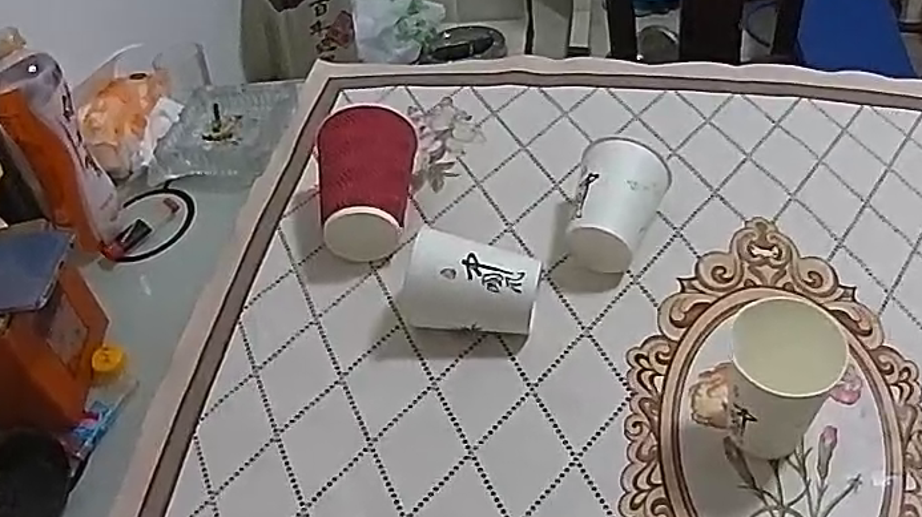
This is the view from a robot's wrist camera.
**Question:** Shifting my gaze from the plain white cup at (614, 204) to the red cup at (366, 181) in this shot, do my eyes move left or right?
**Answer:** left

**Question:** Scanning the image right to left, which of the plain white cup at (614, 204) or the white printed cup at (470, 286) would the arm reach last?
**Answer:** the white printed cup

